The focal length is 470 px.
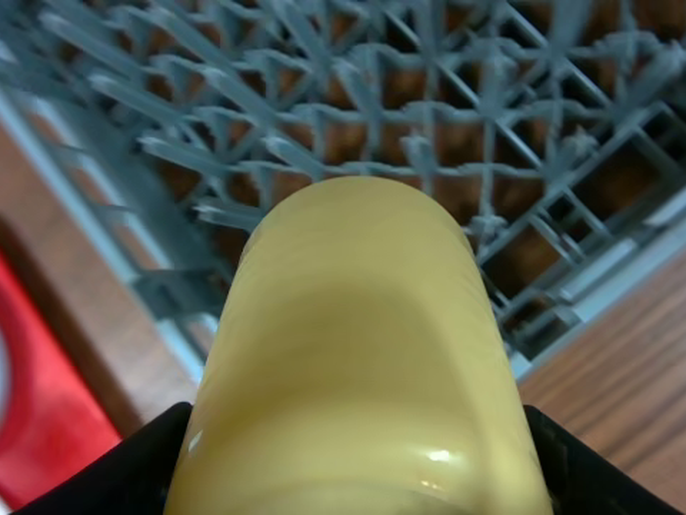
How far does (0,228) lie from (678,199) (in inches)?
19.56

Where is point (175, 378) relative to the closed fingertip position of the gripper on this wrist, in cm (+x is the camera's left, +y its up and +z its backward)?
(13.3, -6.0, -27.0)

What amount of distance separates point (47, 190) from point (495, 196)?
1.196ft

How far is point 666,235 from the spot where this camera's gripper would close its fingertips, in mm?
171

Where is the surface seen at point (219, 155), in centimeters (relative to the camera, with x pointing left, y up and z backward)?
(8.9, 7.4, -33.5)

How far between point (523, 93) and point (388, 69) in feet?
0.294

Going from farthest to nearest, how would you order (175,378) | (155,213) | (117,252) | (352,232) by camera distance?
(175,378) → (155,213) → (117,252) → (352,232)

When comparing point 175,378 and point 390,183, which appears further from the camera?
point 175,378

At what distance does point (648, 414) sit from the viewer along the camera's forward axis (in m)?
0.283

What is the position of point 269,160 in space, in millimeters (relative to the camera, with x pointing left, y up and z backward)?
(52, 69, -330)

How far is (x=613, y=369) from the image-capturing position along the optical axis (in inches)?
11.33

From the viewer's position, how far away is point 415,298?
0.276 feet

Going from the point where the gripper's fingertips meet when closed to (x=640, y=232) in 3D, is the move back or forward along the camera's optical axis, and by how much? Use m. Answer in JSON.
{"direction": "forward", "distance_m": 0.116}

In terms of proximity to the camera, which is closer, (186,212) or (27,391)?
(186,212)

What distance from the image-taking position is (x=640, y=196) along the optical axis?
0.276m

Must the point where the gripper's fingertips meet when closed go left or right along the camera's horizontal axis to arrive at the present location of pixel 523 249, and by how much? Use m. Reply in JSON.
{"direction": "right", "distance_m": 0.115}

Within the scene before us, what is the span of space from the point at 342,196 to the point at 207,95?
10.64 inches

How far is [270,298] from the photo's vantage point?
87 mm

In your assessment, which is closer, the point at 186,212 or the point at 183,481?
the point at 183,481

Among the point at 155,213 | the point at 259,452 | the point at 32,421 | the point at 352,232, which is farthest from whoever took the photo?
the point at 32,421

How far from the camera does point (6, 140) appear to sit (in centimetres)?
40.9

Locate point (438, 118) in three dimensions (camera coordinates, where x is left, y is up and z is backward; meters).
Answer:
(-0.063, 0.093, -0.306)

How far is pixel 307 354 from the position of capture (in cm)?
7.3

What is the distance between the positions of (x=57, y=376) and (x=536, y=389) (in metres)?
0.377

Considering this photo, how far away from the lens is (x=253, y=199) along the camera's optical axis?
0.341 m

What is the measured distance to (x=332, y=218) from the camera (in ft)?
0.337

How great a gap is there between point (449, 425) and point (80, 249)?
399mm
